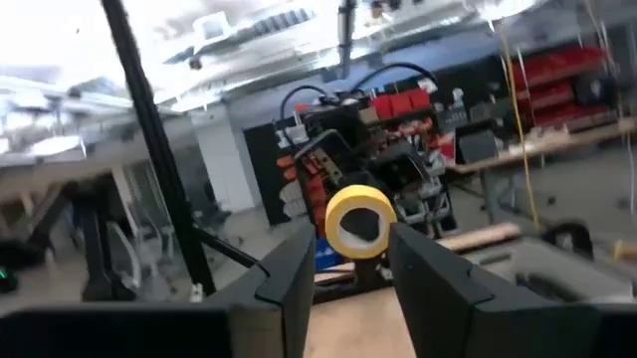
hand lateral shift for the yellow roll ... 2 centimeters to the right
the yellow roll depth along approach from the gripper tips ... 16 centimeters
